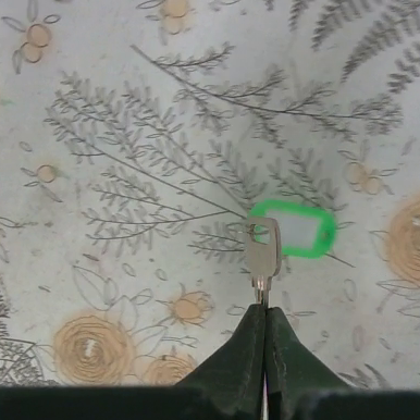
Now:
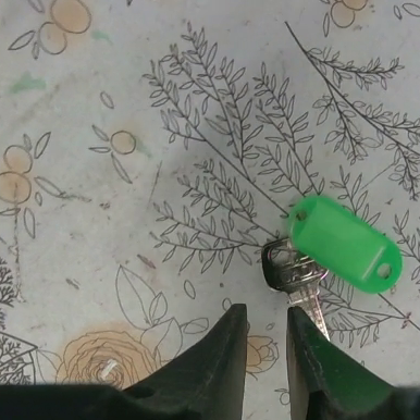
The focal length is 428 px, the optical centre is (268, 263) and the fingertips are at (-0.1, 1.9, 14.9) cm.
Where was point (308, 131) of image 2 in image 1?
[176, 121]
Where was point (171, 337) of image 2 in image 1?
[127, 311]
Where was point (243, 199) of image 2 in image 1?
[145, 189]
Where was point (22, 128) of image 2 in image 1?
out of view
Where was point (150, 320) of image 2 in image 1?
[108, 301]
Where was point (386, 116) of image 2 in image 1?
[234, 89]
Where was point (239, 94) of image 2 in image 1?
[116, 110]
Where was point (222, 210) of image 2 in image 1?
[132, 202]
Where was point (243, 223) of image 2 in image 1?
[151, 207]
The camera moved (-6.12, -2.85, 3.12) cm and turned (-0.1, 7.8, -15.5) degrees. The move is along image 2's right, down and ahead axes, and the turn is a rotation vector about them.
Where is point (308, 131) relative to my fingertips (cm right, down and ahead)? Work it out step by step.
Match in image 1: (176, 121)
Lens distortion: small
Corrected for the turn = (176, 121) rotated by (0.1, -7.8, 15.5) degrees = (157, 87)
Disparity in x = 157 - 308 = -151 px
Pixels from centre = 157 - 268 = -111 px
Depth = (focal length * move right - pixels from centre * move ahead) / disparity = (428 * (-6.12) - (-111) * 3.12) / (-151) = (-2619.36 - (-346.32)) / (-151) = -2273.04 / (-151) = 15.1 cm
Right of the camera = (x - centre x) * depth / focal length = (308 - 268) * 15.1 / 428 = 1.4 cm
Down from the camera = (y - centre y) * depth / focal length = (131 - 263) * 15.1 / 428 = -4.7 cm
Offset = (right, down, depth) - fingertips = (1.4, -4.7, 15.1) - (-0.1, 1.9, 14.9) = (1.5, -6.6, 0.2) cm
Would closing now pinch that exact spot? no
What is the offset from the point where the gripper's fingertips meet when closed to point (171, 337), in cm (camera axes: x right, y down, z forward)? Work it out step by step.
Match in image 1: (127, 311)
Lens distortion: small
Corrected for the turn = (127, 311) rotated by (0.1, -7.8, 15.5) degrees = (51, 263)
Disparity in x = 51 - 171 = -120 px
Pixels from centre = 51 - 268 = -217 px
Depth = (focal length * move right - pixels from centre * move ahead) / disparity = (428 * (-6.12) - (-217) * 3.12) / (-120) = (-2619.36 - (-677.04)) / (-120) = -1942.32 / (-120) = 16.2 cm
Right of the camera = (x - centre x) * depth / focal length = (171 - 268) * 16.2 / 428 = -3.7 cm
Down from the camera = (y - centre y) * depth / focal length = (337 - 263) * 16.2 / 428 = 2.8 cm
Offset = (right, down, depth) - fingertips = (-3.7, 2.8, 16.2) - (-0.1, 1.9, 14.9) = (-3.6, 0.9, 1.3) cm
Would closing now pinch that exact spot? maybe
